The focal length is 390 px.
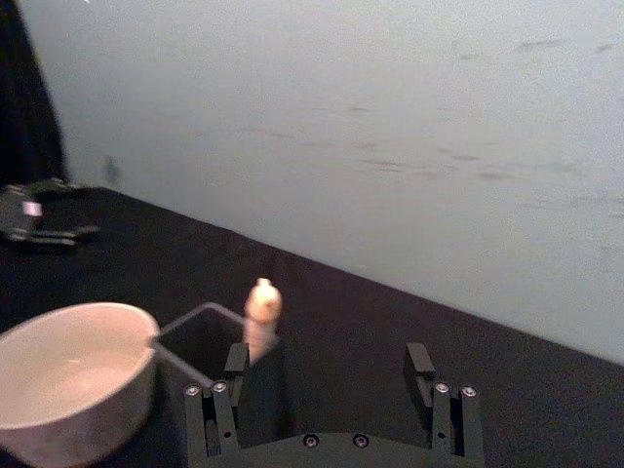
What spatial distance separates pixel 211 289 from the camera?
0.504 m

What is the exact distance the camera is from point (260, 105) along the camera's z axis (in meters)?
0.535

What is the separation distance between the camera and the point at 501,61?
34.6 centimetres

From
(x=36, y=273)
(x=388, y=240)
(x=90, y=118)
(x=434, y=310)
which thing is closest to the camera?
(x=434, y=310)

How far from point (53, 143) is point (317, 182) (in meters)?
0.771

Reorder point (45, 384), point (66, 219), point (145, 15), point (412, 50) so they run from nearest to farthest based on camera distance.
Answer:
point (45, 384) < point (412, 50) < point (145, 15) < point (66, 219)

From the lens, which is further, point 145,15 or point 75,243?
point 145,15

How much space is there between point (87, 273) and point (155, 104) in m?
0.316

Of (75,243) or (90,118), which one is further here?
(90,118)

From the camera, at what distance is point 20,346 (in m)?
0.318

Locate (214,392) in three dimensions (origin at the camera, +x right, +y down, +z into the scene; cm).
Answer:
(-3.3, 5.4, 13.1)

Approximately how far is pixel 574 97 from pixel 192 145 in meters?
0.541

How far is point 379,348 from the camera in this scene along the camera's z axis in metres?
0.402

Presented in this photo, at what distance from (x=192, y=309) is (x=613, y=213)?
446 mm

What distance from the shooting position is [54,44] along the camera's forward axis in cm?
79.7

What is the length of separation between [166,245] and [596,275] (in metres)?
0.567

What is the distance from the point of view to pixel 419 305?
45.6 cm

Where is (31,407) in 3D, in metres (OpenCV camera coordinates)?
(-0.226, 0.140, 0.309)

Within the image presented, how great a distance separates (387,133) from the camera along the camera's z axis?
43.9cm

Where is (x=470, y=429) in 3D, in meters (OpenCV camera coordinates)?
(0.050, 0.061, 0.118)

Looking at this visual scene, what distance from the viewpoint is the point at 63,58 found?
794 mm

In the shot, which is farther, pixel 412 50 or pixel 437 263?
pixel 437 263

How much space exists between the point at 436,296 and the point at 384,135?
20.9 cm
